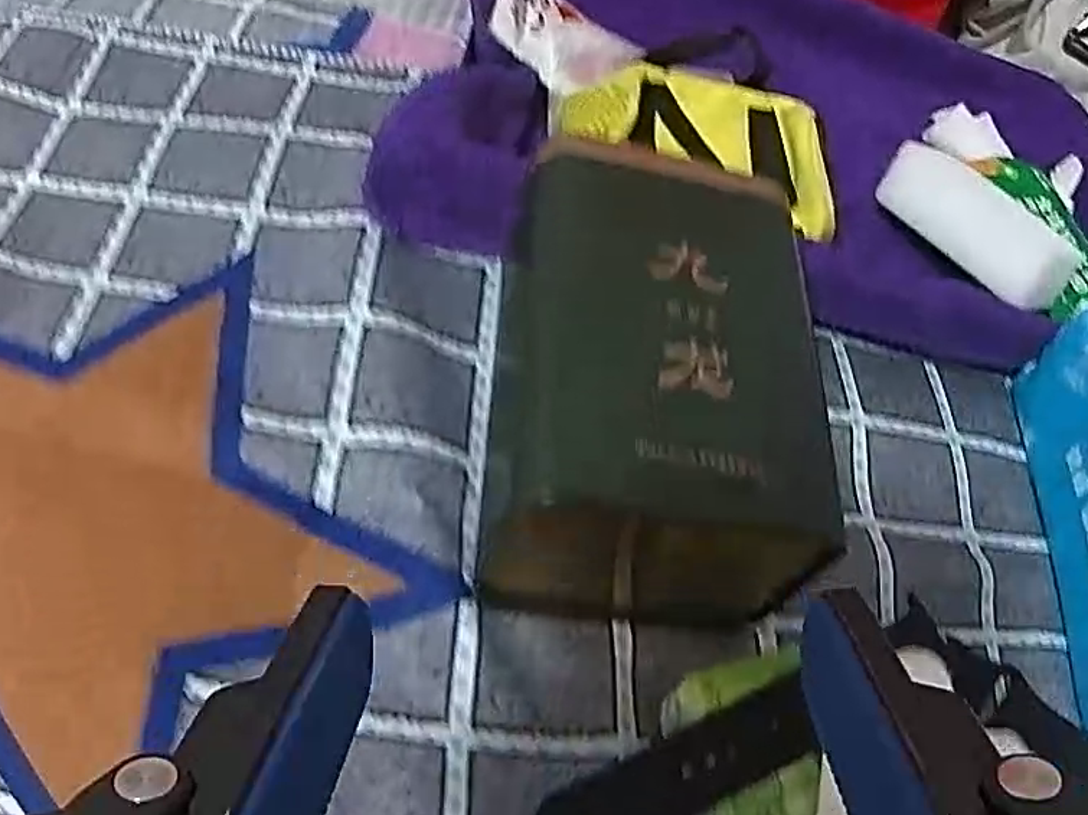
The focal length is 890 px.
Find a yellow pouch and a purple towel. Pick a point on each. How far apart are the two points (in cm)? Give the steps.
Yellow pouch: at (718, 137), depth ~ 33.3 cm
Purple towel: at (905, 101), depth ~ 43.4 cm
Gap across the image ~ 13.1 cm
Depth gap = 43.4 - 33.3 = 10.1 cm
Distance = sqrt(gap across the image**2 + depth gap**2) = sqrt(13.1**2 + 10.1**2) = 16.5 cm
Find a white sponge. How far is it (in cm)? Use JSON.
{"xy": [963, 223], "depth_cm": 32.8}
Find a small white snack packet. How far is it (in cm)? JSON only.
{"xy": [552, 22], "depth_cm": 34.3}
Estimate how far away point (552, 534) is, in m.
0.19
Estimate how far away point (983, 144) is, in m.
0.41
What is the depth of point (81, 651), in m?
0.18
